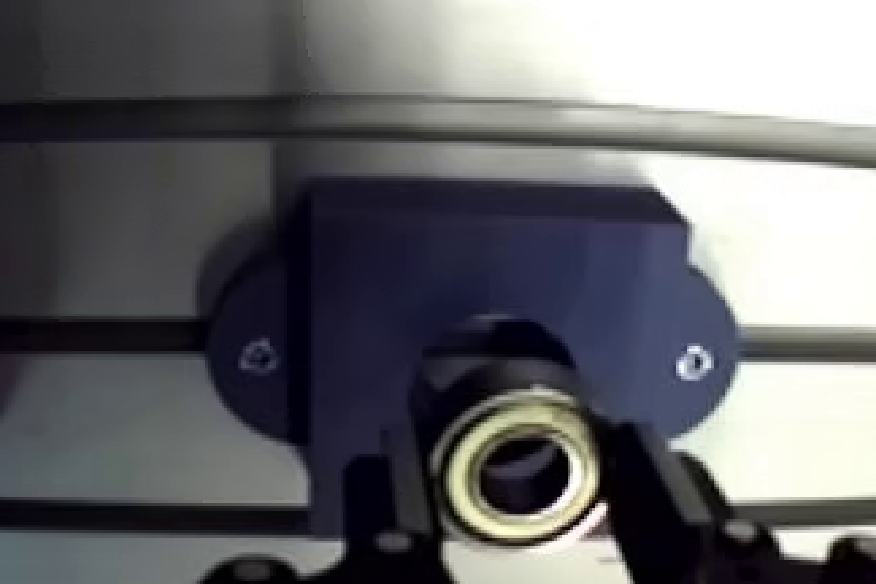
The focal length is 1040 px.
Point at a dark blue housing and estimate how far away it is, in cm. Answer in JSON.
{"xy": [363, 279], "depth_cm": 19.9}
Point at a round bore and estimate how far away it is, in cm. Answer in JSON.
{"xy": [493, 352], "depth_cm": 18.9}
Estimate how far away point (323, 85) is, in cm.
20.6
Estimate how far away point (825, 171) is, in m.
0.21
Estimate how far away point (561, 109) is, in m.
0.21
